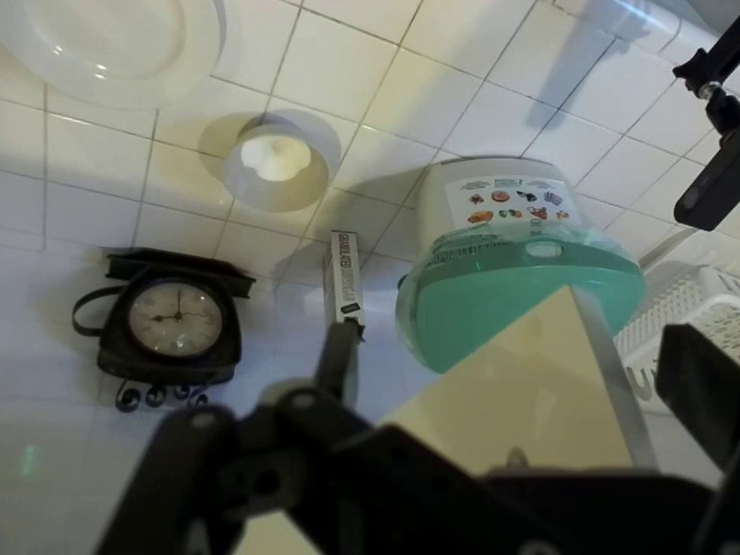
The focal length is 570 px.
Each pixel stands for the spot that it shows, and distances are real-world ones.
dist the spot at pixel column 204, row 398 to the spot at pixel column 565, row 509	0.755 meters.
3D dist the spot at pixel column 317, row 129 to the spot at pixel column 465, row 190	0.197 meters.
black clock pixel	column 176, row 317
